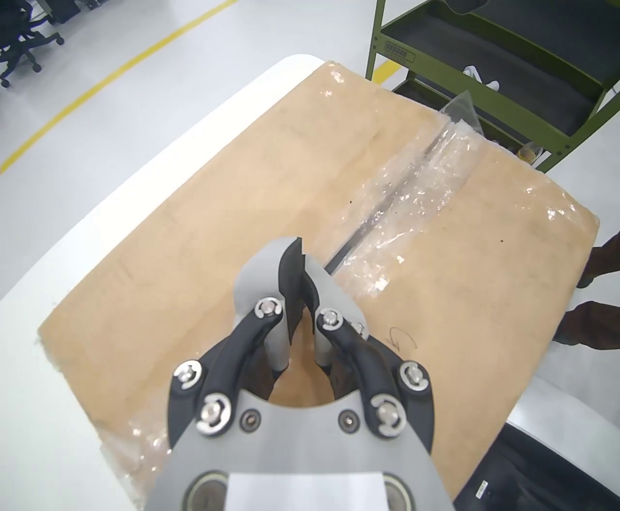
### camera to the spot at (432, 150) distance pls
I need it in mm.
157 millimetres.

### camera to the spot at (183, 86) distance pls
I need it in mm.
1352 millimetres.

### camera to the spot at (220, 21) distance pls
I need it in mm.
1556 millimetres.

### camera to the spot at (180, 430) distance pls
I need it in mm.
60 millimetres.

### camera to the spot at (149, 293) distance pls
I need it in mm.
143 millimetres.

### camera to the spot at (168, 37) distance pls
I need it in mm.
1549 millimetres.

